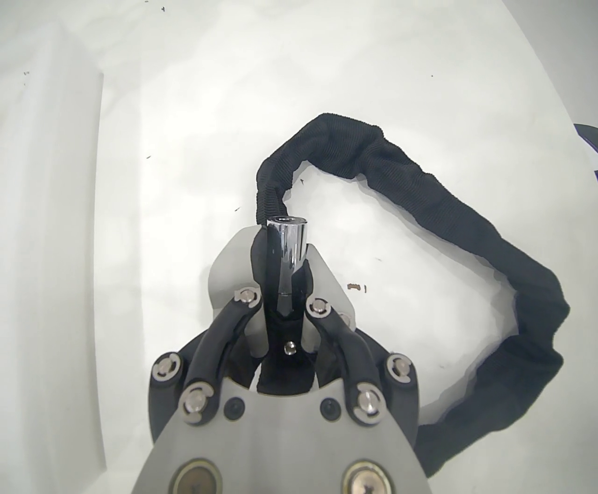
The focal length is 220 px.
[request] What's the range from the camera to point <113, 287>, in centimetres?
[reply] 13.0cm
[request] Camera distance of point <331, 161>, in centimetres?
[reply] 13.5cm
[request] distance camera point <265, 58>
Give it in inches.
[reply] 6.2in
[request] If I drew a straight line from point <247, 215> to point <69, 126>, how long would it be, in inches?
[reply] 5.5in
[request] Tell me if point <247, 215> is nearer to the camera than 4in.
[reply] Nope
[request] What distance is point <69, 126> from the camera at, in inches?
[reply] 5.5in
